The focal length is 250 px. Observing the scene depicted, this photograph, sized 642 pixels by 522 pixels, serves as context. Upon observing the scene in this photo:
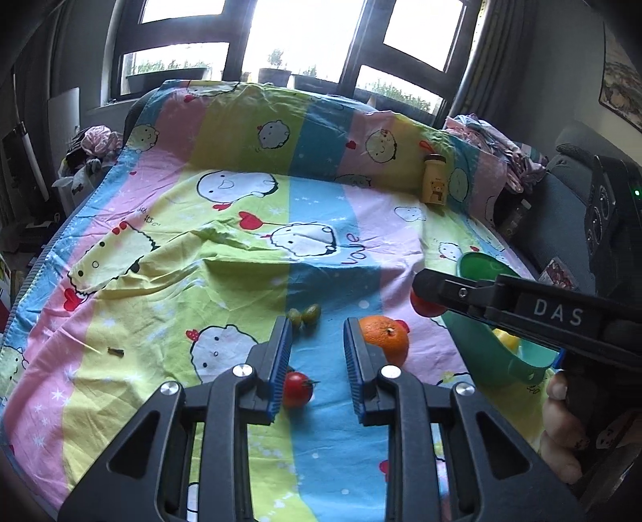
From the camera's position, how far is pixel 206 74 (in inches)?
33.05

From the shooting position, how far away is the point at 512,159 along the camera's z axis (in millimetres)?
597

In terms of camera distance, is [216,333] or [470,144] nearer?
[216,333]

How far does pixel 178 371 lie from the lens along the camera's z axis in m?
0.160

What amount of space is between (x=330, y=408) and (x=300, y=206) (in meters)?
0.345

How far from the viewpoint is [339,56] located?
0.941m

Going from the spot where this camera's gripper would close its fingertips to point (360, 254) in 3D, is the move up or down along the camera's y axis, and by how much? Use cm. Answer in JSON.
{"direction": "up", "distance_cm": 4.7}

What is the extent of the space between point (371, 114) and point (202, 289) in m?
0.581

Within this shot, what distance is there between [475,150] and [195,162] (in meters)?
0.818

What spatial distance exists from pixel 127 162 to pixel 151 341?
43.8 centimetres

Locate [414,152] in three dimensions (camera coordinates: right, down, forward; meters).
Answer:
(0.253, -0.301, 0.591)

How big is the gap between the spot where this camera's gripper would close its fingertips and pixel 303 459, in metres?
0.130

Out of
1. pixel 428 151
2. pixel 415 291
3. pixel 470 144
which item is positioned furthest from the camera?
pixel 470 144

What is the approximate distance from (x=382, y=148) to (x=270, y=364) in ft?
2.013

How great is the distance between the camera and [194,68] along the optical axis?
2.603 ft

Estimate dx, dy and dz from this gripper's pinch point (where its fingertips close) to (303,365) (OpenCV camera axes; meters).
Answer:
(-0.018, 0.066, 0.097)

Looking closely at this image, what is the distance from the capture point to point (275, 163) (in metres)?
0.550

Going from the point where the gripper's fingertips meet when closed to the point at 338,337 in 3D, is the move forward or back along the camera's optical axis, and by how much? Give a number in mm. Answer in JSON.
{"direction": "forward", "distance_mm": 132}

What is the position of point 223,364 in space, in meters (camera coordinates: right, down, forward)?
(-0.092, 0.095, 0.202)

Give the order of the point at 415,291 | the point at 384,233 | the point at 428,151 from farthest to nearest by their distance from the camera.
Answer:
the point at 428,151 → the point at 384,233 → the point at 415,291

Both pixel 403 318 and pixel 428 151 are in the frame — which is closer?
pixel 403 318

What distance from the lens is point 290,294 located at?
27.8cm

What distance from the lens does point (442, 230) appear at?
0.504 m

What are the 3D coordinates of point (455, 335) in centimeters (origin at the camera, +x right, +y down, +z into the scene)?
(15.4, 8.4, 24.6)

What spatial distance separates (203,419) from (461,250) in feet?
1.727

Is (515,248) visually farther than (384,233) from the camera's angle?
Yes

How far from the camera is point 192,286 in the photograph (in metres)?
0.230
